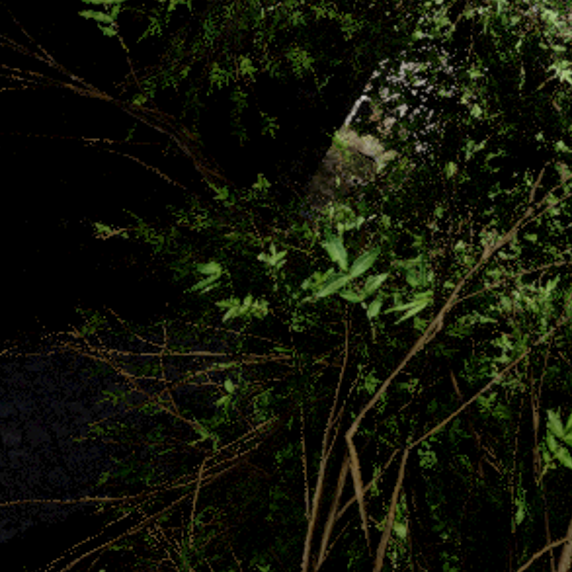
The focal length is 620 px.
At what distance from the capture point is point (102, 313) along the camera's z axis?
11581 millimetres

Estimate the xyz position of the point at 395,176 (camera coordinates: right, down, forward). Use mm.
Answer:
(737, -718, 4070)

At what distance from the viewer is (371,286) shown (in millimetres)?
1079

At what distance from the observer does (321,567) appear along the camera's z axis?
1308 millimetres

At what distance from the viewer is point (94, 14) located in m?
1.99

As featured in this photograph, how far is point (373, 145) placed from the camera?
73.2ft

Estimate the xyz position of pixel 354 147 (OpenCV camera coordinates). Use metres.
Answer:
(2.47, -4.77, 21.57)

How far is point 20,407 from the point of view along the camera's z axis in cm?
987

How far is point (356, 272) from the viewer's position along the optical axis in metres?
1.09

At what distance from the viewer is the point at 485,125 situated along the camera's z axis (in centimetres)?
370

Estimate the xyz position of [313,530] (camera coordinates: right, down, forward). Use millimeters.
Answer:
(64, 522, 1327)

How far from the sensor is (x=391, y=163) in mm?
4099
